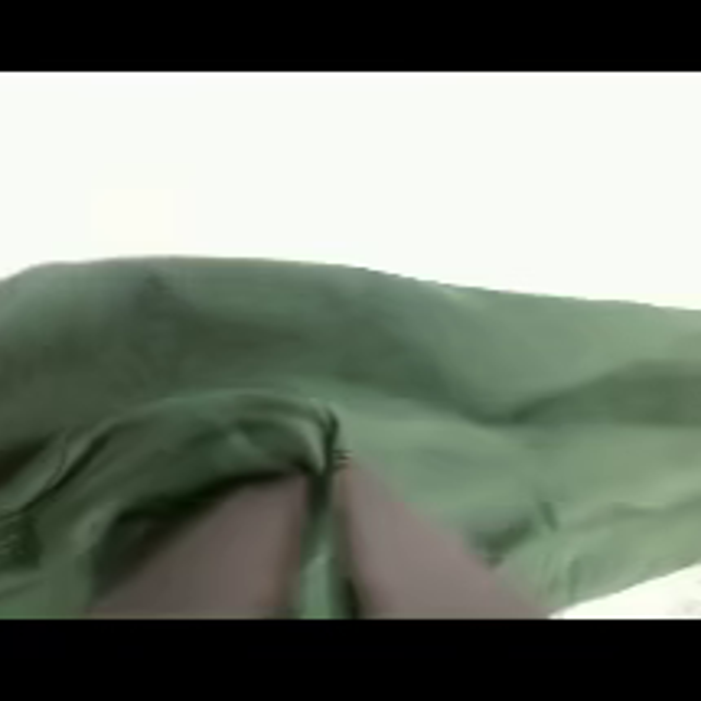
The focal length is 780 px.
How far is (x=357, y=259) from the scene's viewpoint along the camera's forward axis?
0.259m

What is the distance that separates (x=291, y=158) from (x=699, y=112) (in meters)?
0.235

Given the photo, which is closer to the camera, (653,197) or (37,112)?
(37,112)

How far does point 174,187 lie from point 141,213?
0.038ft

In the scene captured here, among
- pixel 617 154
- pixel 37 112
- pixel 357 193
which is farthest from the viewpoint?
pixel 617 154

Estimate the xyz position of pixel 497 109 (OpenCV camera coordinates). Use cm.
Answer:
(5.2, -8.6, 28.2)

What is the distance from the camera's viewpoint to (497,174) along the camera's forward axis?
29.2 centimetres

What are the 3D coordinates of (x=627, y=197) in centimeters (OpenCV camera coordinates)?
(12.4, -6.8, 35.4)

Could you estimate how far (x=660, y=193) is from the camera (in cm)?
37.2

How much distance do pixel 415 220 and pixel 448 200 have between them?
1.7cm

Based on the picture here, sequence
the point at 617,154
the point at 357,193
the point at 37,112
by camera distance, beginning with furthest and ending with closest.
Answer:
1. the point at 617,154
2. the point at 357,193
3. the point at 37,112

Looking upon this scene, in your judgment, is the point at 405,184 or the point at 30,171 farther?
the point at 405,184

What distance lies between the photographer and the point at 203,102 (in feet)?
0.678

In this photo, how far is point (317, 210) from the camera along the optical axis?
24.2cm

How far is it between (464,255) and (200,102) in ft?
0.404

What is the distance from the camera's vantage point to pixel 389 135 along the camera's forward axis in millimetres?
252

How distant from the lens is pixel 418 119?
0.259m

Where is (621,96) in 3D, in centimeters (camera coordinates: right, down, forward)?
(11.2, -10.5, 32.8)

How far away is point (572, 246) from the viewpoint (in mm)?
337

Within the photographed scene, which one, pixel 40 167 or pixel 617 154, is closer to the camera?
pixel 40 167

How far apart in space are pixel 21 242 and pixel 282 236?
7.7cm

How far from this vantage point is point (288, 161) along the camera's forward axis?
9.04 inches

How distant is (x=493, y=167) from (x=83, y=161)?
156mm
